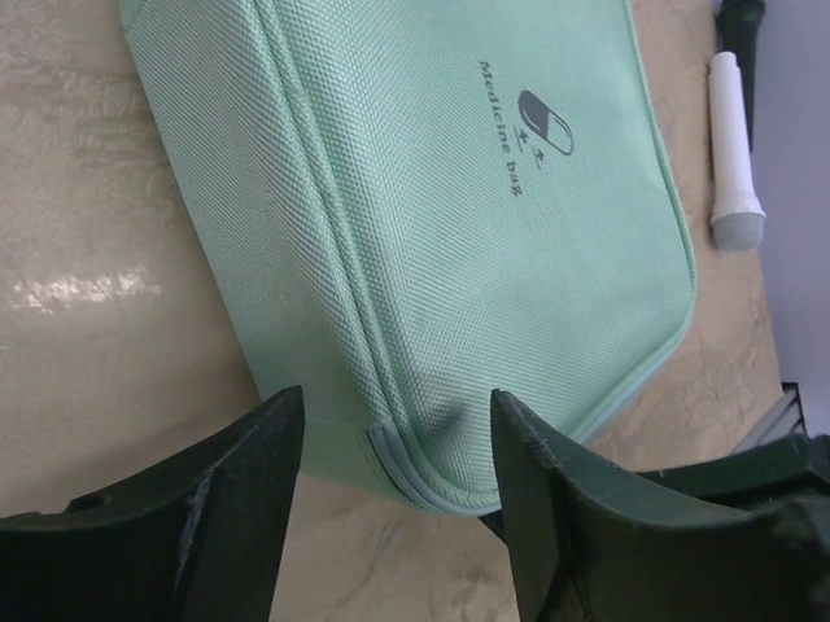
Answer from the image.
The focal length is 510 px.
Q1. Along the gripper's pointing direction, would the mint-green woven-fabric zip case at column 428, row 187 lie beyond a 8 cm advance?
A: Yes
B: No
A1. B

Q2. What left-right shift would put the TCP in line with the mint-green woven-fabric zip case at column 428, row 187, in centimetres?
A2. 1.0 cm to the right

